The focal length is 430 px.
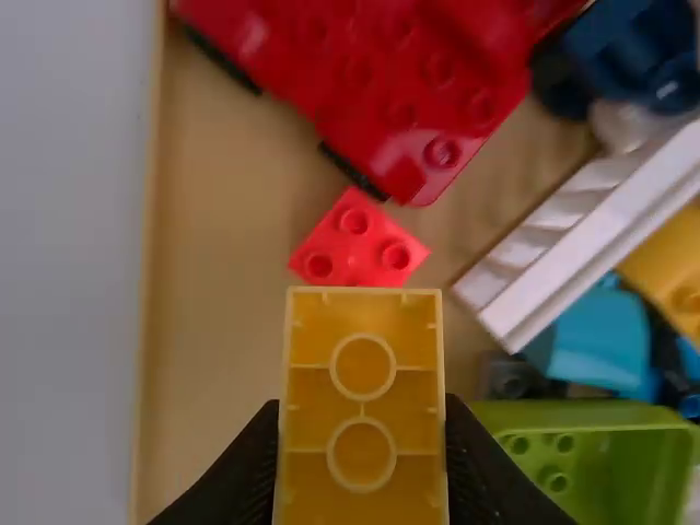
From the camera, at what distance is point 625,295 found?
0.471 ft

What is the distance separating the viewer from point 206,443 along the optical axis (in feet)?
0.552

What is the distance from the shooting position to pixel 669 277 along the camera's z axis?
0.143m

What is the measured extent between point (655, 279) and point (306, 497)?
0.134 m

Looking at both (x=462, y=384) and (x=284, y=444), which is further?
(x=462, y=384)

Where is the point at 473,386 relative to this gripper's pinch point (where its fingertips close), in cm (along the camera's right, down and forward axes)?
(4.5, 1.4, 7.6)

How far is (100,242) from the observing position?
0.150m

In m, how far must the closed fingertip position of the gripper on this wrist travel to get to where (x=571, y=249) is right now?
0.075

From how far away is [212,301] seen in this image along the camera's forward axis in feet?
0.513

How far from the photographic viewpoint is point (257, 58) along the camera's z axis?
4.71 inches

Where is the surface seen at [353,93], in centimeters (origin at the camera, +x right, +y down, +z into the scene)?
(-0.2, -5.0, 12.3)

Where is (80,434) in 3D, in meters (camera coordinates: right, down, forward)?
(-0.109, 0.066, 0.165)

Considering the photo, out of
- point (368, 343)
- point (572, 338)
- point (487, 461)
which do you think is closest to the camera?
point (487, 461)

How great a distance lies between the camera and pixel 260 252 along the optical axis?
15.4 cm

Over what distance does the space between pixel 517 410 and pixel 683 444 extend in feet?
0.151

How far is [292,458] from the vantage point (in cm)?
8.0

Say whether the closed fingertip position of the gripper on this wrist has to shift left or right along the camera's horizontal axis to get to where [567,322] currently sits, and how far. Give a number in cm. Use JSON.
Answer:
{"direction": "right", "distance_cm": 6.5}

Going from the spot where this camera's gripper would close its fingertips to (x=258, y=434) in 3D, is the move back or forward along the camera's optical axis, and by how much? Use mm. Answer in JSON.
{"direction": "back", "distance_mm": 21}

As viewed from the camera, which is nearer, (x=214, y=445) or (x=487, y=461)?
(x=487, y=461)

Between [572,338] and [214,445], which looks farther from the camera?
[214,445]

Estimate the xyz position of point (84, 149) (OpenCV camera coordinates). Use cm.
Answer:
(-9.3, -4.0, 14.3)

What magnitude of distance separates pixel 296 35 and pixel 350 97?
23 mm

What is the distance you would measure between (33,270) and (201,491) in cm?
13.7

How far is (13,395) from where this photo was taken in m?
0.160

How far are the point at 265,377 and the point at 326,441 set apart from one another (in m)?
0.089

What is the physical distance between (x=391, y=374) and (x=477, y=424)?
1.8cm

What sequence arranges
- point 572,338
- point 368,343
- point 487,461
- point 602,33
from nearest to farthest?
1. point 487,461
2. point 368,343
3. point 602,33
4. point 572,338
